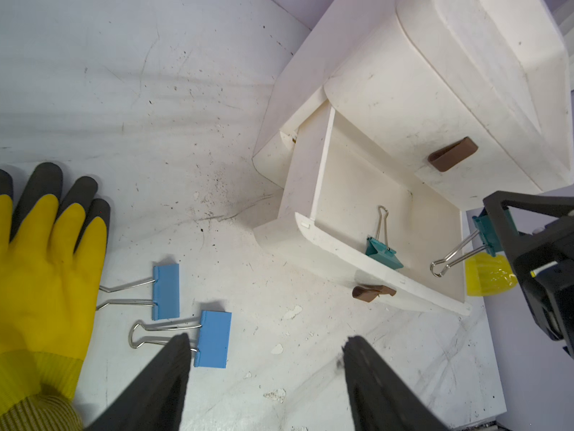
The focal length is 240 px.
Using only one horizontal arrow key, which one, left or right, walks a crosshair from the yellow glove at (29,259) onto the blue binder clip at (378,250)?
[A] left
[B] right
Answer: B
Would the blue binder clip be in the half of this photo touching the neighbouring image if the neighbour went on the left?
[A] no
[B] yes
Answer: A
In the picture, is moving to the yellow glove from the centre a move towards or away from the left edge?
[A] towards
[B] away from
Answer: A
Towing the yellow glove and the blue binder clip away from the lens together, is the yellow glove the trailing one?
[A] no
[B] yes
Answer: B
